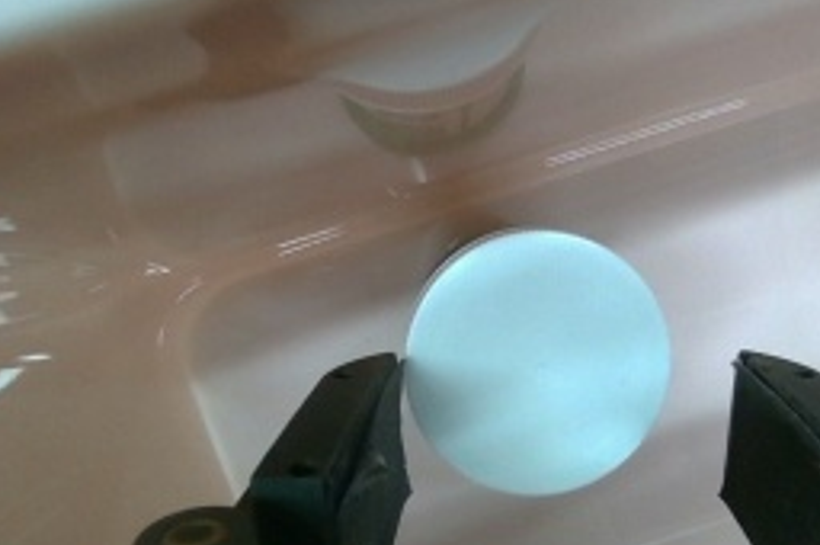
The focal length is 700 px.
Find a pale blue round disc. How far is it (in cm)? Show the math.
Location: (539, 338)
Opposite edges: (536, 232), (536, 495)
Apparent size = 495 - 232 = 263 px
Physical size ≈ 4.0 cm
Depth = focal length * physical size / apparent size = 700 * 4.0 / 263 = 10.6 cm
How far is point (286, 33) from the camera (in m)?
0.139
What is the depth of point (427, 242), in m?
0.153
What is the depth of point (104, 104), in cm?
13.9
